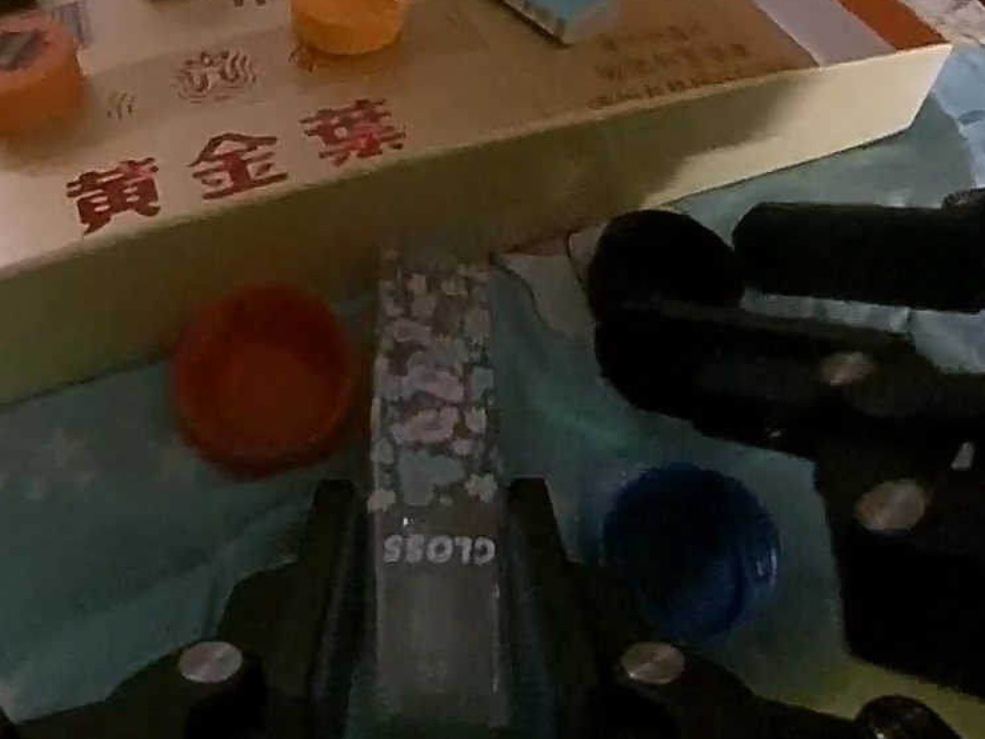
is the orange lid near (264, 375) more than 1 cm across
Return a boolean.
true
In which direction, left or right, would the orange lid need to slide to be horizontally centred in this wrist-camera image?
right
